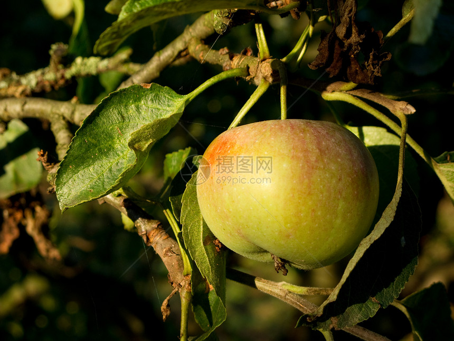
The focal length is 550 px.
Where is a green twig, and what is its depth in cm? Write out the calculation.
Pixel: (378, 117)
Edges: (322, 92), (432, 164)
Apparent span = √((432 − 322)² + (164 − 92)²) = 131 px
Actual span ≈ 5.4 cm
Depth = focal length × actual span ÷ apparent span = 550 × 5.4 ÷ 131 = 22.7 cm
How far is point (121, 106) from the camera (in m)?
0.225
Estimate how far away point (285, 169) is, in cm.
19.8
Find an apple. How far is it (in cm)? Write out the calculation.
Pixel: (288, 191)
Edges: (198, 183), (377, 199)
Apparent span = √((377 − 198)² + (199 − 183)²) = 180 px
Actual span ≈ 6.6 cm
Depth = focal length × actual span ÷ apparent span = 550 × 6.6 ÷ 180 = 20.2 cm
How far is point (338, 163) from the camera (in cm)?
20.1
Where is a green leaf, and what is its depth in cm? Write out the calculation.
Pixel: (203, 262)
Edges: (194, 173), (216, 327)
Apparent span = √((216 − 194)² + (327 − 173)²) = 156 px
Actual span ≈ 6.5 cm
Depth = focal length × actual span ÷ apparent span = 550 × 6.5 ÷ 156 = 22.9 cm
